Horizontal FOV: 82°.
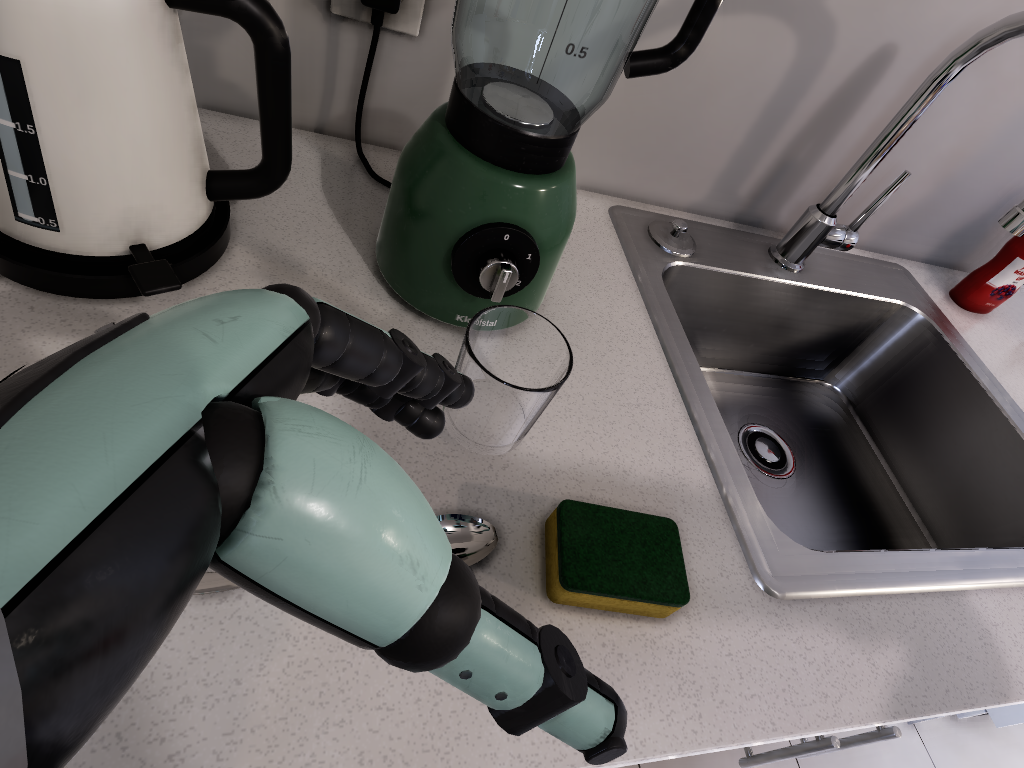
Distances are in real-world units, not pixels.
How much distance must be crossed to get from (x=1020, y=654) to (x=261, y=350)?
2.231 feet

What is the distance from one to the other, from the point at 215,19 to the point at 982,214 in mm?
1071

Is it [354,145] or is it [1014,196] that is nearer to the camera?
[354,145]

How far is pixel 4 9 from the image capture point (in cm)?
31.0

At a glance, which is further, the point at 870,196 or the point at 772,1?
the point at 870,196

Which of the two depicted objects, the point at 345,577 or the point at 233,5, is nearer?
the point at 345,577

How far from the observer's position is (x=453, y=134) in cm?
44.6

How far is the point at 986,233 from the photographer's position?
947 millimetres

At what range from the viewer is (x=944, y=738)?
148.9 centimetres

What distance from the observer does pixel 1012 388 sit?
0.806 meters

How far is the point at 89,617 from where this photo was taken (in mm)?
51

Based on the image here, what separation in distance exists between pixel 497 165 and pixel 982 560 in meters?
0.583

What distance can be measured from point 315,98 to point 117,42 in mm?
304

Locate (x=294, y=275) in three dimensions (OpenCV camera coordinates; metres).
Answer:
(-0.189, -0.094, 0.512)

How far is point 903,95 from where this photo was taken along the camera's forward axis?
0.727 m

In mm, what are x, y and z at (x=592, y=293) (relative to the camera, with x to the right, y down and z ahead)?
(87, -97, 634)

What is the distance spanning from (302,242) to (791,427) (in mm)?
719

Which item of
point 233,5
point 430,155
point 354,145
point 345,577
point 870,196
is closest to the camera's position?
point 345,577

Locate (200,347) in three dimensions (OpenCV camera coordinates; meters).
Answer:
(-0.042, -0.005, 0.079)

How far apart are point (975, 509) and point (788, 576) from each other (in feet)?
1.586

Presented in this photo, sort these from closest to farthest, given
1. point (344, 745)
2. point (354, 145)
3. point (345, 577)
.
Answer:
point (345, 577)
point (344, 745)
point (354, 145)

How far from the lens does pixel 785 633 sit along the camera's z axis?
44.7 cm

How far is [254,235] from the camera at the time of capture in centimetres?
52.7
